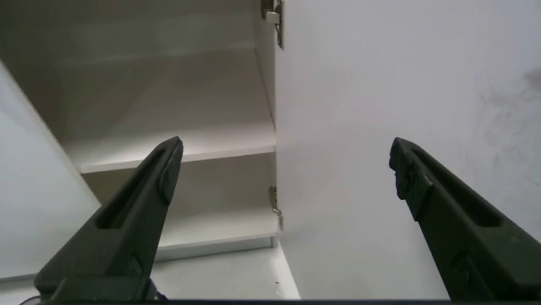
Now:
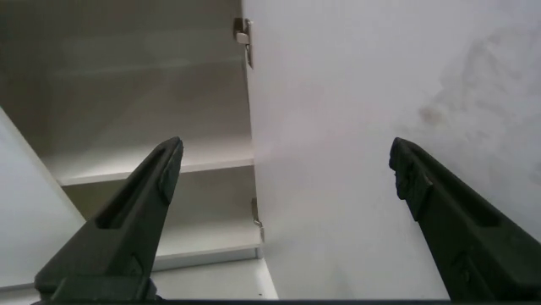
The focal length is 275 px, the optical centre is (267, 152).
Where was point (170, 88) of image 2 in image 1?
[183, 76]
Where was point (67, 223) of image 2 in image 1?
[86, 209]
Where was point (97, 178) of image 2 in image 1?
[116, 165]
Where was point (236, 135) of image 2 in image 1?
[255, 122]
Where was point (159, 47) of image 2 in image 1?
[169, 34]
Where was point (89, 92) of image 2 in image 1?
[100, 81]
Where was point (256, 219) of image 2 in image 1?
[275, 207]
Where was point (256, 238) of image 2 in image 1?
[274, 226]
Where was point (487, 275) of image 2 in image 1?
on the gripper
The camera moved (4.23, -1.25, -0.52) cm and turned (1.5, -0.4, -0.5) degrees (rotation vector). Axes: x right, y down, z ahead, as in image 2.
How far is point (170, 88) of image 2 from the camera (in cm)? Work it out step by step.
In image 1: (183, 76)
Lens distortion: small
Corrected for the turn = (183, 76) rotated by (-1.5, 0.4, 0.5) degrees = (186, 83)
Disparity in x = 186 − 170 = 16 px
Pixels from centre = 186 − 267 = -81 px
Depth = (focal length × move right − pixels from centre × move ahead) / disparity = (275 × 4.23 − (-81) × (-0.52)) / 16 = (1163.25 − 42.12) / 16 = 1121.13 / 16 = 70.1 cm
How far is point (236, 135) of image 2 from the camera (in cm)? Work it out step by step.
In image 1: (255, 122)
Lens distortion: small
Corrected for the turn = (255, 122) rotated by (-1.5, 0.4, 0.5) degrees = (257, 129)
Disparity in x = 257 − 236 = 21 px
Pixels from centre = 257 − 267 = -10 px
Depth = (focal length × move right − pixels from centre × move ahead) / disparity = (275 × 4.23 − (-10) × (-0.52)) / 21 = (1163.25 − 5.2) / 21 = 1158.05 / 21 = 55.1 cm
